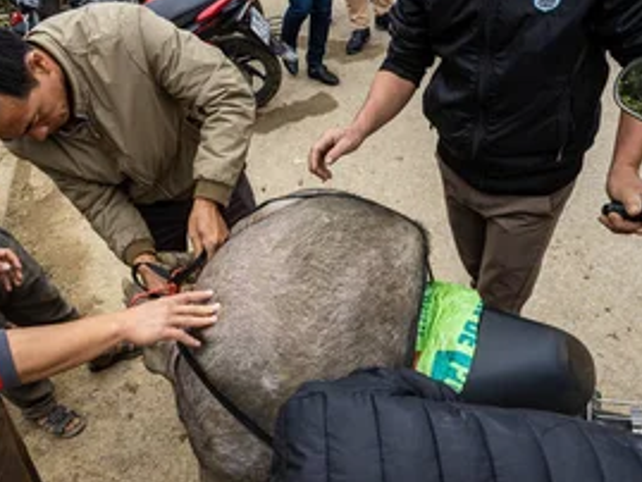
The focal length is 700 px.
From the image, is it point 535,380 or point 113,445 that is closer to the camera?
point 535,380

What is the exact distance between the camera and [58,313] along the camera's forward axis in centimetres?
282

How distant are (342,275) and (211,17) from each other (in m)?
3.27

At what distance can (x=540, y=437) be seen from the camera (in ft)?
2.84

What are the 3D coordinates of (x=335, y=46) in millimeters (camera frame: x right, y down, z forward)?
(85, -1466, 5383)

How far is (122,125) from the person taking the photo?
1959 millimetres

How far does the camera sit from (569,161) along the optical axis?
1.98m

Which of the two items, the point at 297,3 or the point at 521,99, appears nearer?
the point at 521,99

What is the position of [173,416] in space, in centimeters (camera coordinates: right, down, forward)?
(-59, 70, 271)

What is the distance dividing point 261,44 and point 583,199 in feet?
6.99

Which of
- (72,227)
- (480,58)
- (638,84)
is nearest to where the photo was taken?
(638,84)

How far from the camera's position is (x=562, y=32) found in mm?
1665

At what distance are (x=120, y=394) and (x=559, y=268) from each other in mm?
1956

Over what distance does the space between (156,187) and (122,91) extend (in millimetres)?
378

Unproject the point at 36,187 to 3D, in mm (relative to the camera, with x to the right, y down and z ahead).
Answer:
(-1823, -343, 4299)

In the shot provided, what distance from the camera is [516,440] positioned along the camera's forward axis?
85 cm

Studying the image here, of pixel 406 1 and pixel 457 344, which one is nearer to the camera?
pixel 457 344

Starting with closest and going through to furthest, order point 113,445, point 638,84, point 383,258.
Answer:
point 383,258
point 638,84
point 113,445

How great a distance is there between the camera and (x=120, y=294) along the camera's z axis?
3.34m

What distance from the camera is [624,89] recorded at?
59.7 inches

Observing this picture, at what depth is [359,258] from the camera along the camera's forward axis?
3.57 feet

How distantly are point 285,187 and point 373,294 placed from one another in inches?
115

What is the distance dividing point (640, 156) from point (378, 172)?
2.29 meters
